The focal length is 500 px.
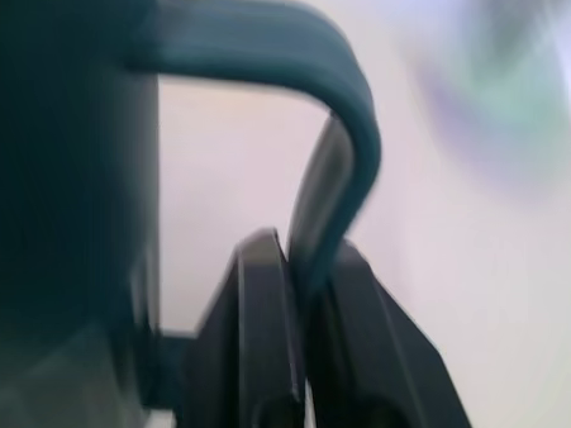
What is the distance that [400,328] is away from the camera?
0.07 meters

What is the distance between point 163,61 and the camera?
0.06 m

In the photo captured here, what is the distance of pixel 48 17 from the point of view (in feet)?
0.18

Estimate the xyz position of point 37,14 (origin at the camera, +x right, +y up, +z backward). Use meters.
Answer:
(-0.028, 0.023, -0.055)

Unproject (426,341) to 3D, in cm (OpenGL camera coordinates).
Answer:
(1.8, -1.6, -6.6)

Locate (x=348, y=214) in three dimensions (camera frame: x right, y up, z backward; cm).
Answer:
(0.8, 0.0, -6.6)

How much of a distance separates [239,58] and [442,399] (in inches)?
1.87

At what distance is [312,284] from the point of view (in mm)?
71

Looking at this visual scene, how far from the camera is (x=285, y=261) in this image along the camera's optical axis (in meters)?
0.08

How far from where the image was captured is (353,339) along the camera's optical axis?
6.4 centimetres

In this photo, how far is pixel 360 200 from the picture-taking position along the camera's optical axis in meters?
0.07

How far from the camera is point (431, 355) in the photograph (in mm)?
65

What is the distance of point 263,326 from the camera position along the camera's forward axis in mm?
64
